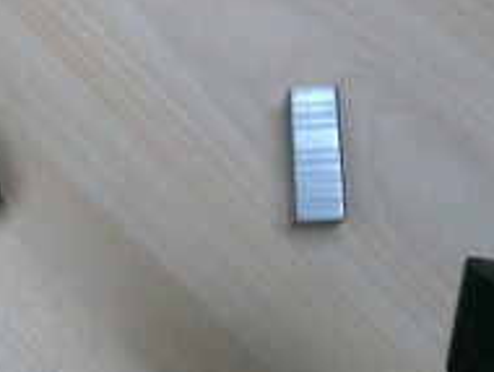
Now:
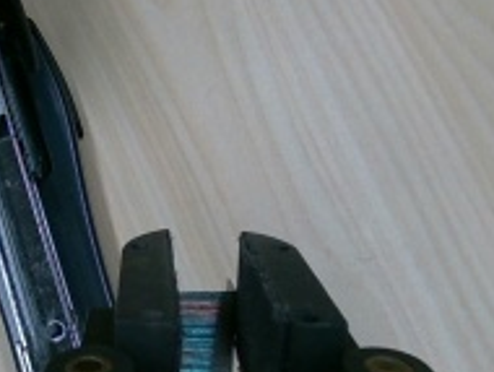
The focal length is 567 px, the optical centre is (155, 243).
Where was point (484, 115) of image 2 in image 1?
out of view
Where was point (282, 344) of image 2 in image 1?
on the gripper
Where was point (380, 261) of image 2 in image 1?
out of view
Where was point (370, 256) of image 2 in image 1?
out of view
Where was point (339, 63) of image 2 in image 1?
out of view
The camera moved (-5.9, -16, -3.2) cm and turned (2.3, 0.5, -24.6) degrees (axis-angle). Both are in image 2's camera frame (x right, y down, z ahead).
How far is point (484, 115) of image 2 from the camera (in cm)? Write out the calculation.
In image 1: out of view, so can't triangulate
Depth by eye: about 22.2 cm
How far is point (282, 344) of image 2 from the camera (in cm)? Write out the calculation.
In image 1: it moves with the camera, so can't triangulate
Depth by eye: about 7.5 cm
